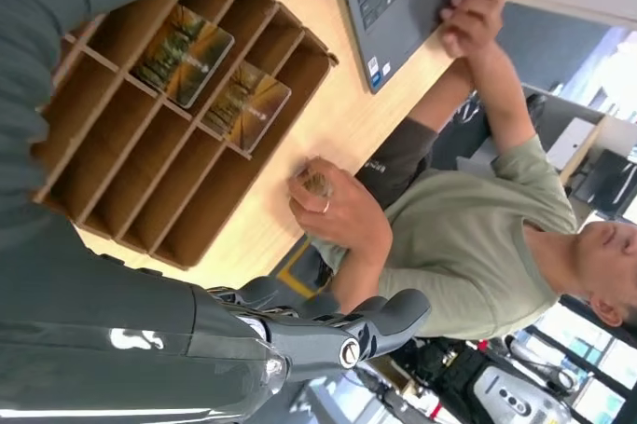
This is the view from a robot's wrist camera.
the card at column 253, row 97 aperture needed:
1.7 inches
